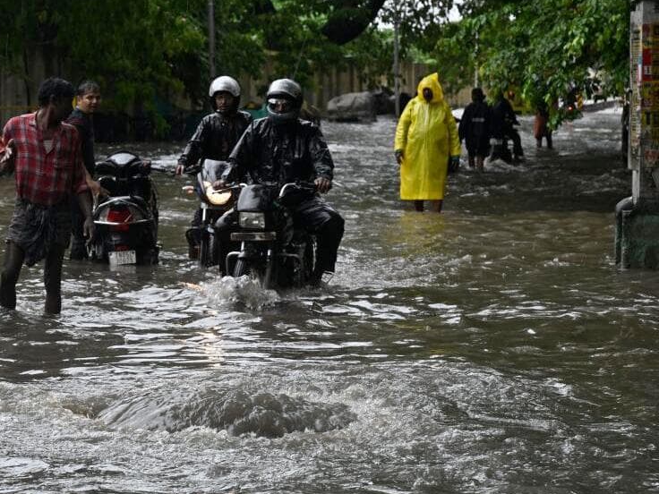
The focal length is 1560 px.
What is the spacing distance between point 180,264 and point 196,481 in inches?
290

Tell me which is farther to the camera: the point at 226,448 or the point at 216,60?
the point at 216,60

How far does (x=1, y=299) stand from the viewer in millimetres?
10455

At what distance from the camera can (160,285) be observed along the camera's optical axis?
12110 millimetres

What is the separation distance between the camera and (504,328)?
9.96m

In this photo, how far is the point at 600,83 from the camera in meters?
18.4

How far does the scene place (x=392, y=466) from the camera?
6353mm

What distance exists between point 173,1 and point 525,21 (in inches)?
515

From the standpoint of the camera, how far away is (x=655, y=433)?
699 cm

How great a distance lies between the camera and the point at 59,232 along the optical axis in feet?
33.3

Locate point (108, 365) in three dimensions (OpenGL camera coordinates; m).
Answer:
(-1.22, -0.66, -8.65)

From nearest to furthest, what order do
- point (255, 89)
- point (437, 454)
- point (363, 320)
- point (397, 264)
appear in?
point (437, 454), point (363, 320), point (397, 264), point (255, 89)

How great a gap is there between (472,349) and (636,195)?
402 cm

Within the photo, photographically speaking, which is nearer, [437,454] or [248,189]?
[437,454]

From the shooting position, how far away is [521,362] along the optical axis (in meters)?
8.72

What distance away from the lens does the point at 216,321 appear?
10275mm

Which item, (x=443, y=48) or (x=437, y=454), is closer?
(x=437, y=454)

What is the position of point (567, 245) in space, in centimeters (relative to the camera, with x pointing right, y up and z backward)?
(227, 1, -1504)

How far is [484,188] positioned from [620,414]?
1606cm

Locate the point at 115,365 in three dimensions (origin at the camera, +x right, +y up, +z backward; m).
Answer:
(-1.18, -0.66, -8.65)

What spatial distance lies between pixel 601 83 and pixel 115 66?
14.0 m

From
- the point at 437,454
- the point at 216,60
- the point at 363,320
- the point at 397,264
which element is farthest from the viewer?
the point at 216,60

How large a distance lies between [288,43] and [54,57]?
48.7ft
